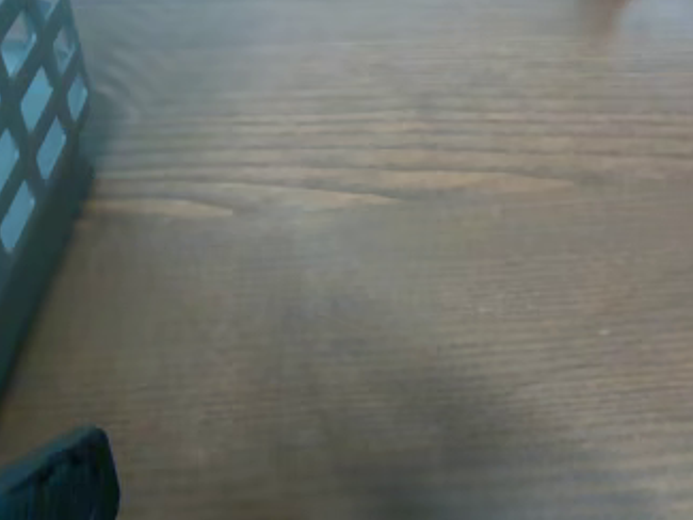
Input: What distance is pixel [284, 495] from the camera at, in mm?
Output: 233 mm
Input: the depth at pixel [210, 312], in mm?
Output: 283 mm
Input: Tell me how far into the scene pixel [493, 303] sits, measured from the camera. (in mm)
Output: 275 mm
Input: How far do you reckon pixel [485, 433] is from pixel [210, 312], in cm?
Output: 11.7 cm
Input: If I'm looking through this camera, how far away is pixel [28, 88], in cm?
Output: 26.8 cm
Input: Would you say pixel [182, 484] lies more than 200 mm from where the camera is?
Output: Yes
